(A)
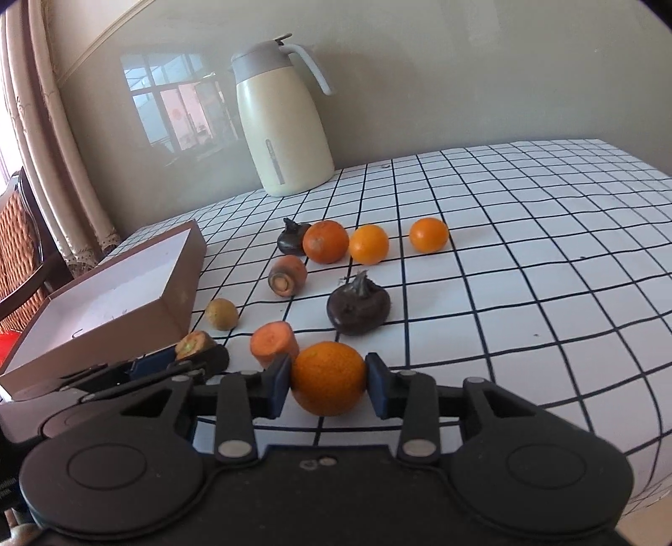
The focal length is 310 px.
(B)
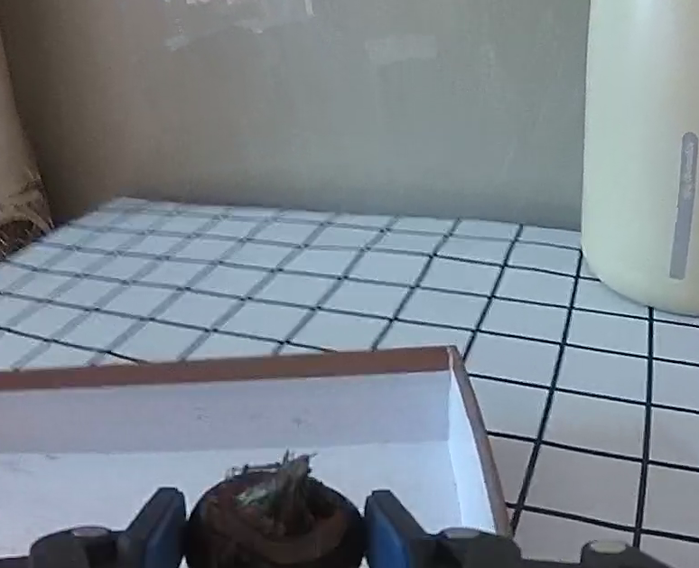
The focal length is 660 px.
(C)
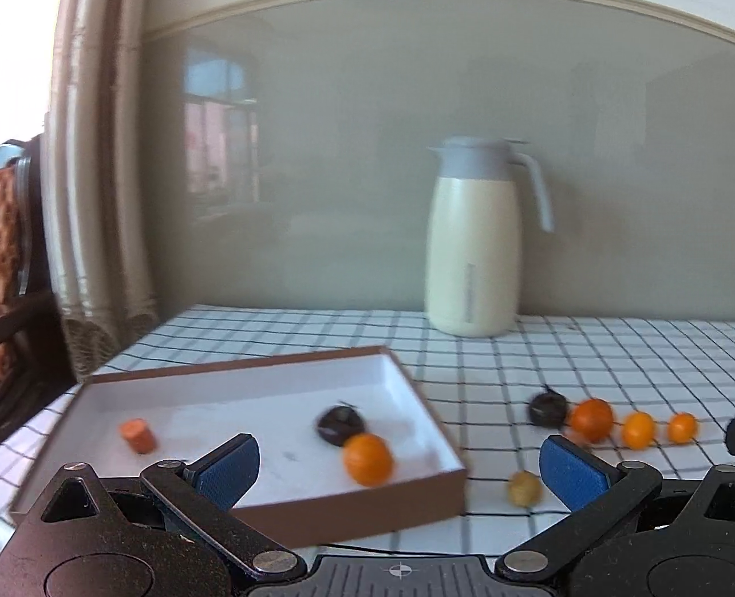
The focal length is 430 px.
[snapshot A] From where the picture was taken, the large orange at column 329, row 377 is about 119 mm away.
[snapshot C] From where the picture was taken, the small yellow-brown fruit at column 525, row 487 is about 261 mm away.
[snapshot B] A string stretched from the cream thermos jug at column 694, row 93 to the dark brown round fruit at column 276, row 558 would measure 303 mm.
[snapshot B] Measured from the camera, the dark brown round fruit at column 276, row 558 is 113 mm away.
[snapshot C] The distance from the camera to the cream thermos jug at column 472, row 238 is 538 mm.
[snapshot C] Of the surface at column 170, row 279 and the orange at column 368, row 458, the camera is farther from the surface at column 170, row 279.
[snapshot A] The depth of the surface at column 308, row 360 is 124 mm.
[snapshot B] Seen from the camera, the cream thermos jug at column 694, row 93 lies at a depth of 300 mm.
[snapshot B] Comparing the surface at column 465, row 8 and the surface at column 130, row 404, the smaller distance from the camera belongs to the surface at column 130, row 404.
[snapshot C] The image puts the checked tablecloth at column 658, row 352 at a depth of 497 mm.
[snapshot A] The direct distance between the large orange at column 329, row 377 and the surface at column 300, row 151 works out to 437 mm.
